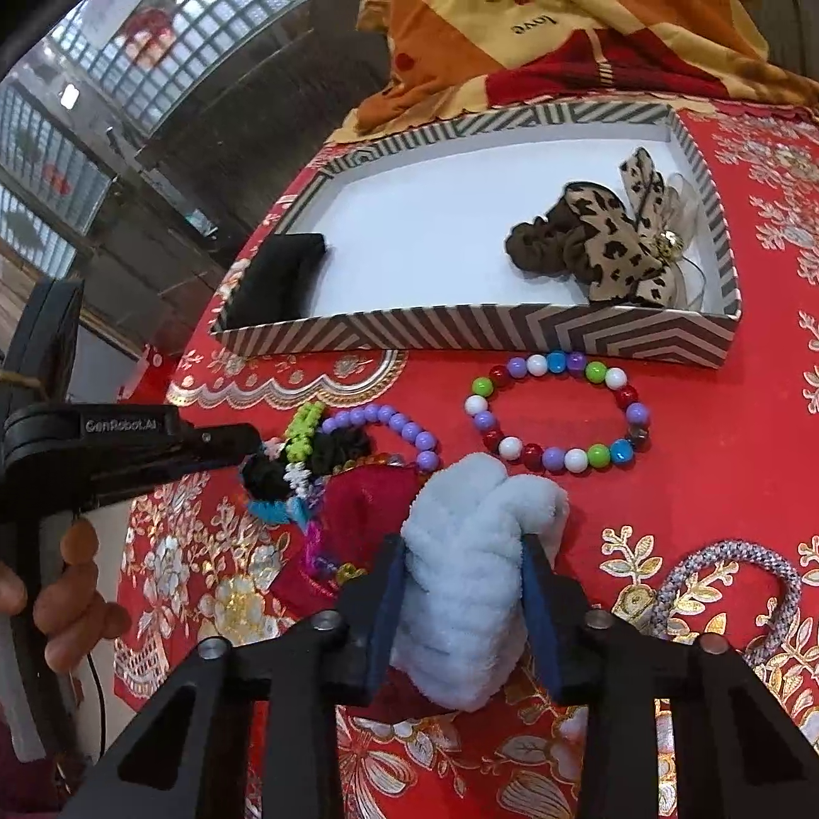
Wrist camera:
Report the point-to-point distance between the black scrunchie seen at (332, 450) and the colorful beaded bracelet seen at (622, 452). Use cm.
13.0 centimetres
